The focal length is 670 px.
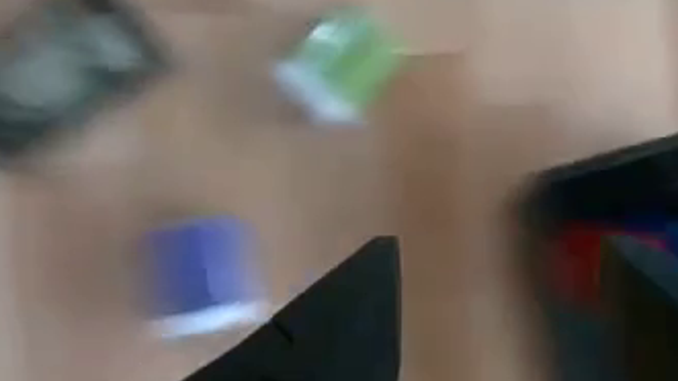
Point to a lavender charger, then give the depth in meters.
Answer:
[201,275], 0.215 meters

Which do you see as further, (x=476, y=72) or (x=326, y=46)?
(x=476, y=72)

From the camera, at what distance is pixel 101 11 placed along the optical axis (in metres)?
0.22

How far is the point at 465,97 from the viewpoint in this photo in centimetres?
25.4

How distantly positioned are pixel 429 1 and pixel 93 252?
149mm

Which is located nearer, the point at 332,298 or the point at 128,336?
the point at 332,298

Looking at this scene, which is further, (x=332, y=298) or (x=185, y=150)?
(x=185, y=150)

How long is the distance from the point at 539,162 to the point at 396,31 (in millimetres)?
78

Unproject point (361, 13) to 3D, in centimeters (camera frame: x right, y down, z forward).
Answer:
(0.9, -6.6, 24.7)

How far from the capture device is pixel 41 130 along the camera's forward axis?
0.22 metres

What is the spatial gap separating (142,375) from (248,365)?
0.626 ft

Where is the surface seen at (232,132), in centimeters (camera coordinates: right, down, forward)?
(-3.6, -2.1, 24.4)

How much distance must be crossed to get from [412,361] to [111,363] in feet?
0.34

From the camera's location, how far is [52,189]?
0.24 meters

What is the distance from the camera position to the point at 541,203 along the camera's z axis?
0.849 ft

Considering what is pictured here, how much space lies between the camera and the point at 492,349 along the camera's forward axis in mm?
261

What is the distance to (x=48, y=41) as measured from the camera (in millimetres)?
222

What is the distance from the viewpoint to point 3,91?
0.22 meters
